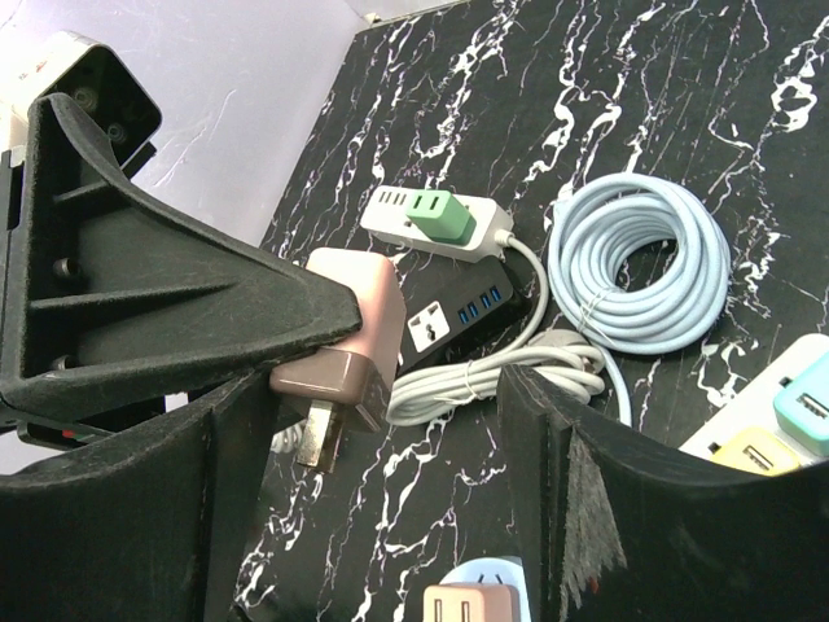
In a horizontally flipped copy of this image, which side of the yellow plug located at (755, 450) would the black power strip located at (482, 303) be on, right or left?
Right.
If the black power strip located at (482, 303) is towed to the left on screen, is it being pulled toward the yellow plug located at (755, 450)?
No.
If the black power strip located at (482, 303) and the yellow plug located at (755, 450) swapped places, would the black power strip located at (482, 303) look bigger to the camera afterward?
Yes.
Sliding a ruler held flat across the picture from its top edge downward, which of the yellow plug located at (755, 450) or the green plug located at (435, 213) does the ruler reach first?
The green plug.
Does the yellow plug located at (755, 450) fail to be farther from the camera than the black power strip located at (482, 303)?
Yes.
